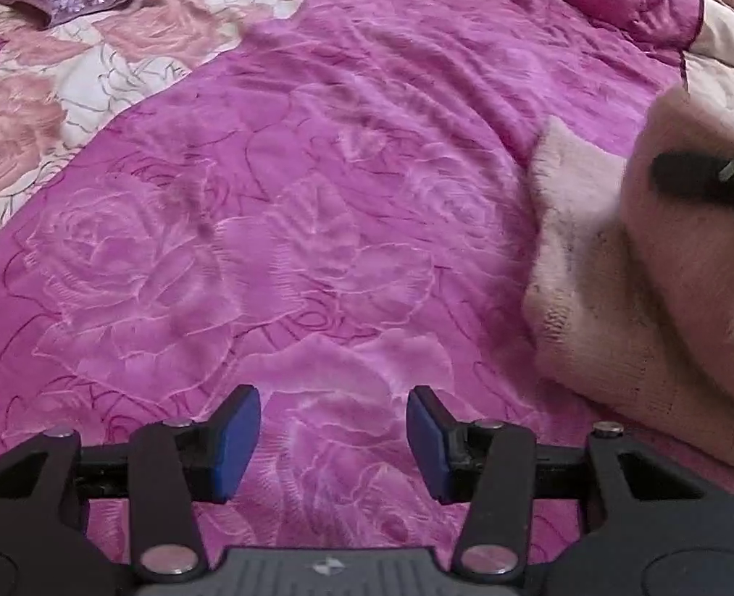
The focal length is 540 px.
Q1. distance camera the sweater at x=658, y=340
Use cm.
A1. 23.0 centimetres

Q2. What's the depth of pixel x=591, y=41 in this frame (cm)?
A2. 57.3 centimetres

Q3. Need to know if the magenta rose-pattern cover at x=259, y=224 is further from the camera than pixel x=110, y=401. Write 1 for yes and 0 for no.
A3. 1

